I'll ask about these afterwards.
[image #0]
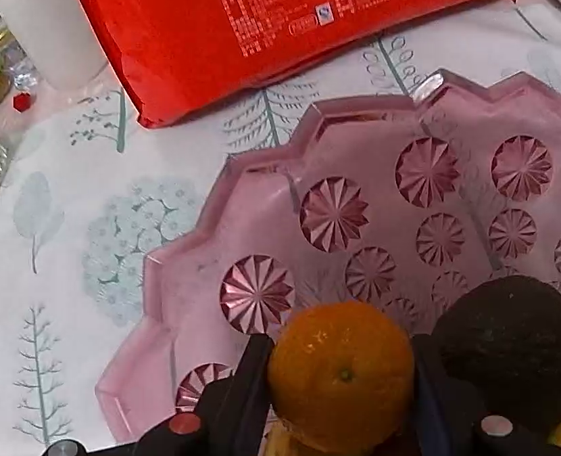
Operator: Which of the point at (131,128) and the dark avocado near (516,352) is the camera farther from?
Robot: The point at (131,128).
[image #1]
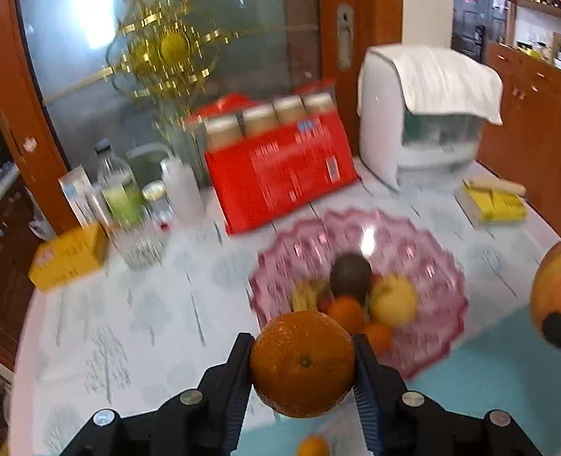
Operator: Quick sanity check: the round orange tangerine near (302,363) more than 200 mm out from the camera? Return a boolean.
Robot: False
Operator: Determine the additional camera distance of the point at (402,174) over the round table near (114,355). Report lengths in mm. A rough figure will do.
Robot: Roughly 196 mm.
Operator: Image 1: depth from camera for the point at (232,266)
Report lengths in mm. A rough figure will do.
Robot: Roughly 482 mm.
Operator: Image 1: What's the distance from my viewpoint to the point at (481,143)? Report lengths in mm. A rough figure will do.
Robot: Roughly 1925 mm.
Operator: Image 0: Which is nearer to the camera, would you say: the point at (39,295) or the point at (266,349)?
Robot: The point at (266,349).
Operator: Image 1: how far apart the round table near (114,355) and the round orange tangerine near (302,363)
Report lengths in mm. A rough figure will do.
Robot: Roughly 408 mm.
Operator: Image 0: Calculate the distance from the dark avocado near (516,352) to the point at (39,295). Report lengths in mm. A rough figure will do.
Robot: Roughly 246 mm.
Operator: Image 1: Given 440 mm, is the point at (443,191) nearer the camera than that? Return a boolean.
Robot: False
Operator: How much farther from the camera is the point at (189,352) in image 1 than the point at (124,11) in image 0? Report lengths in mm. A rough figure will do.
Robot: 186 mm.
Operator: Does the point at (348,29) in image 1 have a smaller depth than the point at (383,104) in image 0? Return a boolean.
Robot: False
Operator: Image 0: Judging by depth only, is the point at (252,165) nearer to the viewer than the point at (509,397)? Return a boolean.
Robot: False
